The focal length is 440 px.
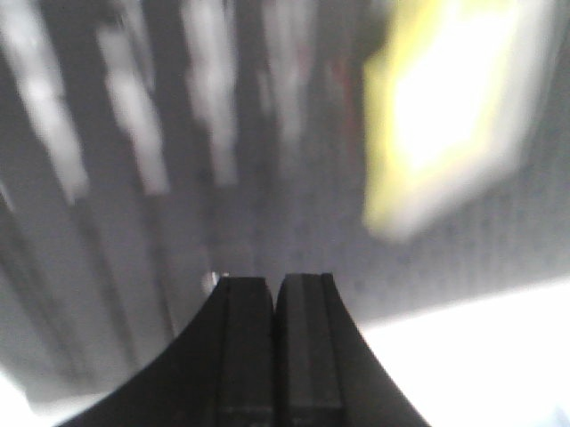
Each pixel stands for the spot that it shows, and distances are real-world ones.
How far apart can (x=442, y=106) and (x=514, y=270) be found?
0.15m

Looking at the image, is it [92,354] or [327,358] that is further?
[92,354]

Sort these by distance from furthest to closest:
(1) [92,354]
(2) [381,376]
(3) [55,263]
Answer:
(1) [92,354] → (3) [55,263] → (2) [381,376]

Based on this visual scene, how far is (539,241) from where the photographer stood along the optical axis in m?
0.22

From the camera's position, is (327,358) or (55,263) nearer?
(327,358)

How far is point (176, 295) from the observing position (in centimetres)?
16.7

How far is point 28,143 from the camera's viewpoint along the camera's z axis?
0.11 meters

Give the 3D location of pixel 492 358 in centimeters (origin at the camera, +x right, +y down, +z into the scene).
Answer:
(12.4, 9.4, 25.5)

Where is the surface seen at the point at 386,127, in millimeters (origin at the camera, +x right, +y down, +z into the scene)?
(36, -22, 143)

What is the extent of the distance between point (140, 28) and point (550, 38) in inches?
5.61

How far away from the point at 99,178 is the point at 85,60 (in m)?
0.03

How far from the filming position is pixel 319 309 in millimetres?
93

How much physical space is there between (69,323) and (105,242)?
0.05 m

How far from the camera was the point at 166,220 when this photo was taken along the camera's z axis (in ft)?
0.45

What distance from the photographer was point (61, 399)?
201 millimetres

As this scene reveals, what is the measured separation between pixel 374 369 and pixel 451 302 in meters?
0.19

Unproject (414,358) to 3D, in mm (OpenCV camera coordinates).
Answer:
(72, 85, 231)

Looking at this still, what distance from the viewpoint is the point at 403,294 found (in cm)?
22.1

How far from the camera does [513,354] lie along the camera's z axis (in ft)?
0.86

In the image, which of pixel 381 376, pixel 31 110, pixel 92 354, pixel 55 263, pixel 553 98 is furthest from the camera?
pixel 92 354

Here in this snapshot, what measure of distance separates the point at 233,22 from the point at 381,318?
0.17m

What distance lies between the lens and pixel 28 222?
123 mm

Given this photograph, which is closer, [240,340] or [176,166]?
[240,340]
